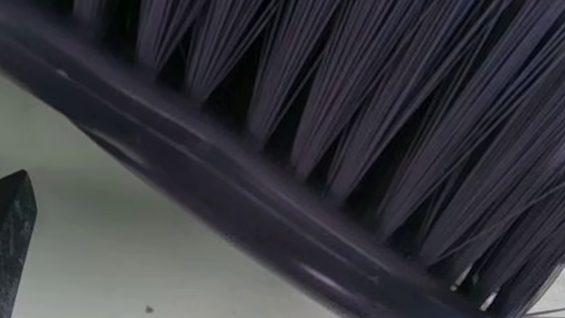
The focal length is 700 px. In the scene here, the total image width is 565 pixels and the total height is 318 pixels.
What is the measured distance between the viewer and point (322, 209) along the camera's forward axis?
0.096 meters

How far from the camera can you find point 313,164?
98 millimetres

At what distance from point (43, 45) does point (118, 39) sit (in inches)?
0.42

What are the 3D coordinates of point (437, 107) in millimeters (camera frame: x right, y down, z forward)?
(21, -7, 96)

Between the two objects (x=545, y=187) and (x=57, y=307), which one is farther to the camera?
(x=57, y=307)

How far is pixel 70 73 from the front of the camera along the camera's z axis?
8.8cm

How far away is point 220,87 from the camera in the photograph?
9.8 cm

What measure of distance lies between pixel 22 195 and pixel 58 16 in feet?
0.113

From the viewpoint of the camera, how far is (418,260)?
101 mm

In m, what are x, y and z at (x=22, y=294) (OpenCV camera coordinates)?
(-0.053, 0.028, 0.136)

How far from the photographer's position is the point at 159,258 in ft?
0.452

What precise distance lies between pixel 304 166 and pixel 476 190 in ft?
0.078

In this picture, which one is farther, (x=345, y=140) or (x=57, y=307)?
(x=57, y=307)

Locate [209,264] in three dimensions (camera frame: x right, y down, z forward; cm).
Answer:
(-1.5, 2.1, 13.9)

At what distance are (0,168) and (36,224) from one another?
0.013 metres

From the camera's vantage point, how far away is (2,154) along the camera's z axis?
0.129 m

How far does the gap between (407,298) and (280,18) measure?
4.2 centimetres

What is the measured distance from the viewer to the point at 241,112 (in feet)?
0.322

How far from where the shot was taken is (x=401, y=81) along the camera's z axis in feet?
0.307
